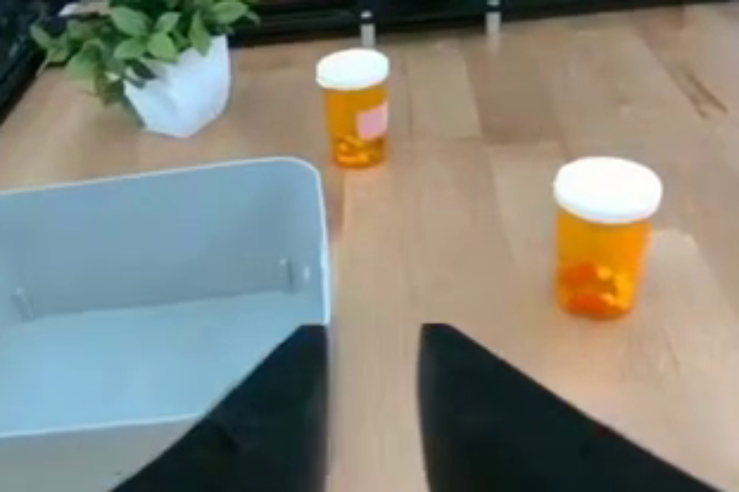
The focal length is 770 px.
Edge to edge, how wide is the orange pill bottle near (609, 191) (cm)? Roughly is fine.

4cm.

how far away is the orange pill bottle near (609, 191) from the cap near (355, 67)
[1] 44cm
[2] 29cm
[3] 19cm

[3] 19cm

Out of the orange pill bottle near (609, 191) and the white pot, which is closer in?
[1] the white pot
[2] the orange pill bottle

[2] the orange pill bottle

